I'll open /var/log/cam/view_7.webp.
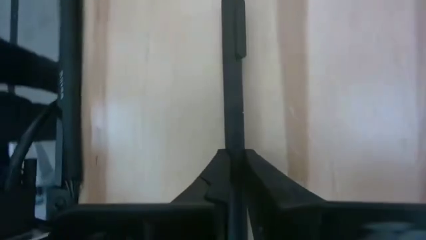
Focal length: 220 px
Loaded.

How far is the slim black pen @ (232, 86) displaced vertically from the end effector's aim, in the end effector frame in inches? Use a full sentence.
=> For the arm to point straight at the slim black pen @ (232, 86), its up/down shift in the gripper's own frame is 1.4 in up.
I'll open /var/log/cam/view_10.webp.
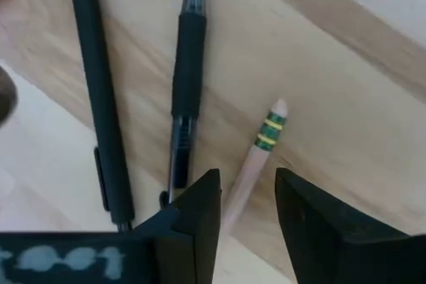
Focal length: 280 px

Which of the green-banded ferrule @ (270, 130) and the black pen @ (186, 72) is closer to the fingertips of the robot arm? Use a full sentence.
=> When the green-banded ferrule @ (270, 130) and the black pen @ (186, 72) are compared by distance to the fingertips, the closer is the green-banded ferrule.
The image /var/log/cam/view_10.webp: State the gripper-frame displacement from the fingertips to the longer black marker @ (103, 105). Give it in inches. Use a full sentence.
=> To land the fingertips on the longer black marker @ (103, 105), translate the gripper 2.4 in to the left, 1.1 in up and 0.6 in forward.
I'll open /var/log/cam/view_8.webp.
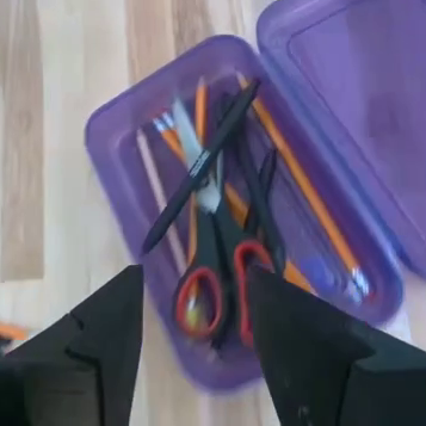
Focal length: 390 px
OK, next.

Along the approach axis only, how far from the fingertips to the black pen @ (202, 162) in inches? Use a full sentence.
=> Projected onto the approach axis, the distance from the fingertips to the black pen @ (202, 162) comes to 6.6 in.
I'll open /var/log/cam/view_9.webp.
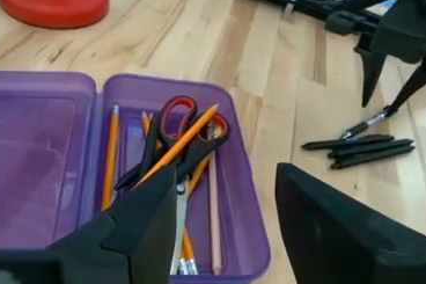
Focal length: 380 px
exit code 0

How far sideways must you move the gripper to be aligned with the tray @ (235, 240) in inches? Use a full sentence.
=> The sideways correction needed to align the end effector with the tray @ (235, 240) is 0.9 in to the right.
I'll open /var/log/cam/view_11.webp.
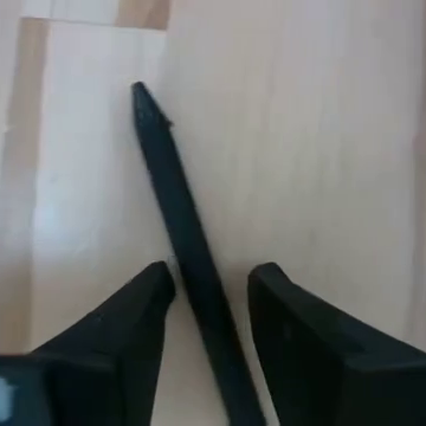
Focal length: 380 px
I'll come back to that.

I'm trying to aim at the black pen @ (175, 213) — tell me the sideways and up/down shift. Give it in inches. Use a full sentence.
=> In the plane at right angles to the fingers, the tool must move to align with the black pen @ (175, 213) by 0.4 in to the left and 0.8 in up.
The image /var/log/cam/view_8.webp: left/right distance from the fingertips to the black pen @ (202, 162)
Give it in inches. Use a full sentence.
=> The TCP must translate sideways to align with the black pen @ (202, 162), by 0.8 in to the right.
